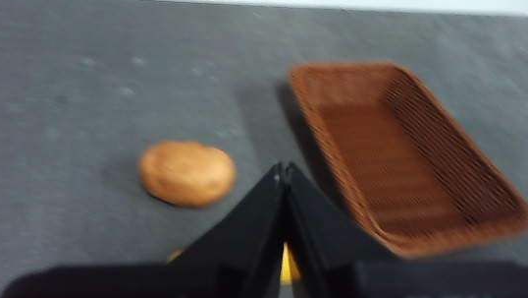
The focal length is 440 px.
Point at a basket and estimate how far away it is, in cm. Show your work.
Location: (404, 155)
Endpoints: (312, 64), (470, 244)
Span in the image = sqrt((470 - 312)**2 + (244 - 64)**2) = 240 px
Actual span ~ 28.6 cm
Distance = focal length * actual span / span in the image = 440 * 28.6 / 240 = 52.4 cm
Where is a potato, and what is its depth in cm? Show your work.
Location: (185, 172)
Endpoints: (138, 174), (236, 174)
Span in the image = 236 - 138 = 98 px
Actual span ~ 9.3 cm
Distance = focal length * actual span / span in the image = 440 * 9.3 / 98 = 41.8 cm
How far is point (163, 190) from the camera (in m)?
0.426
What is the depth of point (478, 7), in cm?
105.1
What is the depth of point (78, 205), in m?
0.428
